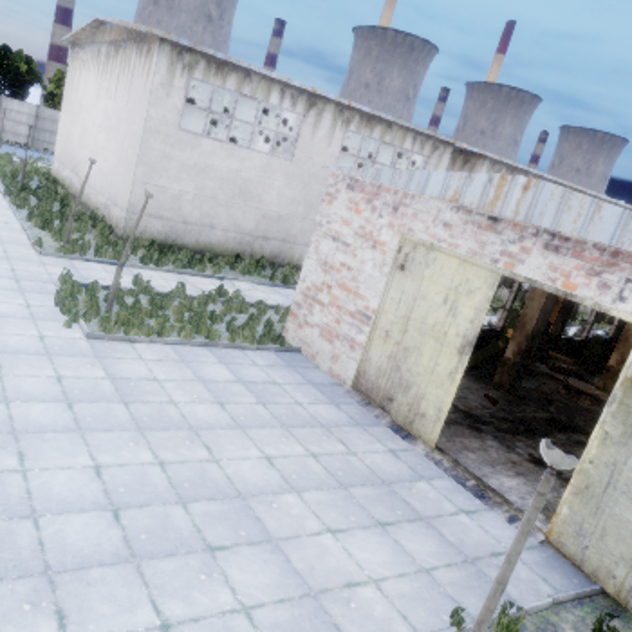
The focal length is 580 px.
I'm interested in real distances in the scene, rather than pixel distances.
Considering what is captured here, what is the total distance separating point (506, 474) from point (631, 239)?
539cm

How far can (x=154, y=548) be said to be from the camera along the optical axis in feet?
23.1

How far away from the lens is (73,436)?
8818 millimetres

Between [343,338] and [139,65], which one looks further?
[139,65]

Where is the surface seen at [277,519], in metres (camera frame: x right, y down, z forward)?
(-0.59, 2.99, 8.44)

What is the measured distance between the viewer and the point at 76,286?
14567mm

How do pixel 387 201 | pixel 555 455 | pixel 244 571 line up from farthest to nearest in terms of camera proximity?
pixel 387 201 → pixel 244 571 → pixel 555 455

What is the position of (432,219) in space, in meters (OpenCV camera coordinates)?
(2.49, -2.10, 12.92)

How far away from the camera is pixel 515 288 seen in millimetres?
21941

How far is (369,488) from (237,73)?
18.9m

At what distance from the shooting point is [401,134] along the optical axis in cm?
2911

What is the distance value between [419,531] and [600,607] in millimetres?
2727

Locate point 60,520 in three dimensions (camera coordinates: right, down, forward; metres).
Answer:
(-3.22, 2.57, 6.95)

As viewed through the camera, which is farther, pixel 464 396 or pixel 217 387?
pixel 464 396

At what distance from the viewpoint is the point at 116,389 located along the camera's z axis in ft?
35.4

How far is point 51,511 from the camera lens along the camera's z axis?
7050 millimetres

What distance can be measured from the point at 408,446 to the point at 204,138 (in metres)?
16.5

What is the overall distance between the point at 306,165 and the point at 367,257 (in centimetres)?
1353

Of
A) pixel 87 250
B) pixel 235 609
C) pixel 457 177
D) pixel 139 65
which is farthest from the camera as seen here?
pixel 139 65

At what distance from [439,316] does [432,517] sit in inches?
170

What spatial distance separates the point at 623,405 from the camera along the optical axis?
938 cm

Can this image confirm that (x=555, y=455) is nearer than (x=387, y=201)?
Yes

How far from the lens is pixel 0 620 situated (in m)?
5.39
